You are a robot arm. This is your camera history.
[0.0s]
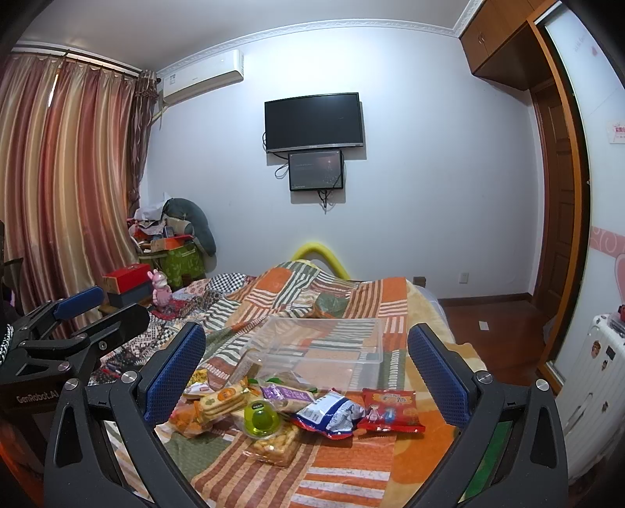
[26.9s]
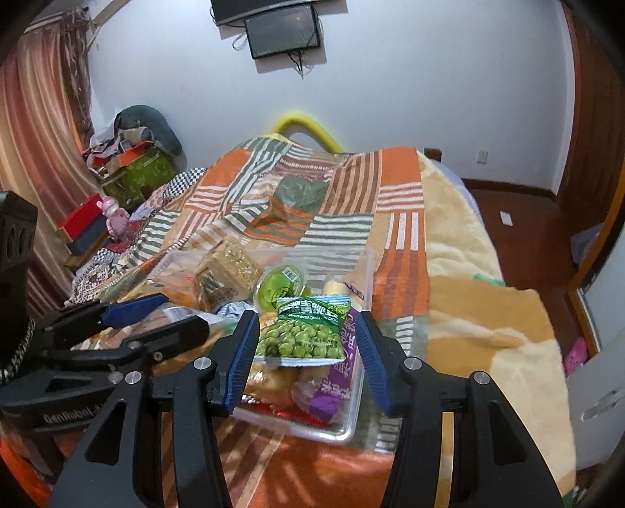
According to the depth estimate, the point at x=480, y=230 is 14 inches from the camera.
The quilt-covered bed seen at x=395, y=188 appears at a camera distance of 19 inches.
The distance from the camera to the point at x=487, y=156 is 47 inches.
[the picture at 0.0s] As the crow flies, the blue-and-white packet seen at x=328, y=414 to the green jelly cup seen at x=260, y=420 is 3 inches.
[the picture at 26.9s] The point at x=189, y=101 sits 49 inches from the camera.
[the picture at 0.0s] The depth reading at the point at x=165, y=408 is 3 inches.
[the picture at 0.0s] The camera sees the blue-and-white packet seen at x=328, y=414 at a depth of 11 inches.
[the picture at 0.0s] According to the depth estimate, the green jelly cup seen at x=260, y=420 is 10 inches from the camera.
